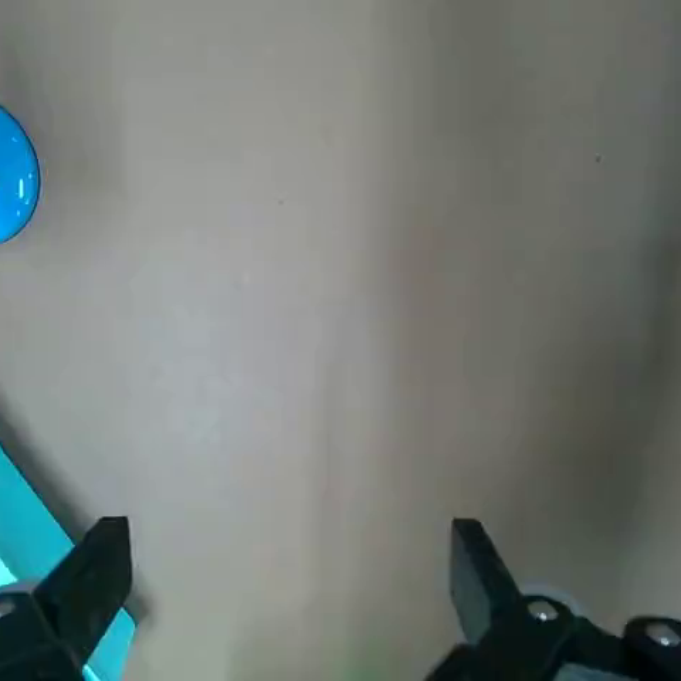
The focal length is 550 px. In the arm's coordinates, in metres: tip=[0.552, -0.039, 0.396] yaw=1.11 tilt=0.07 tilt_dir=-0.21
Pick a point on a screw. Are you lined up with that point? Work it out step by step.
Screw: at (659, 632)
Spot straight below the gripper: (313, 319)
Gap right in the picture ~ 0.064 m
Gap up in the picture ~ 0.016 m, ignoring height (the point only appears below the landing spot because of the viewpoint)
Picture right, in the arm's axes = (cos(yaw), sin(yaw)) = (cos(1.11), sin(1.11)) = (0.445, 0.896)
Picture up, in the arm's axes = (-sin(yaw), cos(yaw)) = (-0.896, 0.445)
Move = gap right * picture right + gap up * picture up = 0.064 * (0.445, 0.896) + 0.016 * (-0.896, 0.445) = (0.014, 0.064) m
Goal = tip + move = (0.552, -0.039) + (0.014, 0.064) = (0.566, 0.025) m
Distance to move = sqrt(0.014**2 + 0.064**2) = 0.066 m
Lined up (within 0.02 m)? 0.066 >= 0.02, so no
